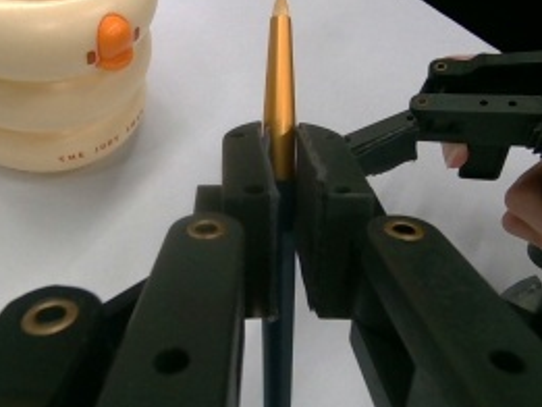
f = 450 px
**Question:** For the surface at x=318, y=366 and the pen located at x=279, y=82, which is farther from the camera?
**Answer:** the surface at x=318, y=366

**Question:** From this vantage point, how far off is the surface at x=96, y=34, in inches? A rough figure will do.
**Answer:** 6 in

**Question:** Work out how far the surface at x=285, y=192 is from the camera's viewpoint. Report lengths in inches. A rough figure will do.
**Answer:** 4 in

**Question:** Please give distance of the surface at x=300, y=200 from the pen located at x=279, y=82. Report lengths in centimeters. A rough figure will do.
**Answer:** 4 cm

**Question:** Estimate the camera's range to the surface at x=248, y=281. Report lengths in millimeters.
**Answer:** 84 mm

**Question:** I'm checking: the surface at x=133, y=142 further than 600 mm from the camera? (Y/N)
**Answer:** N

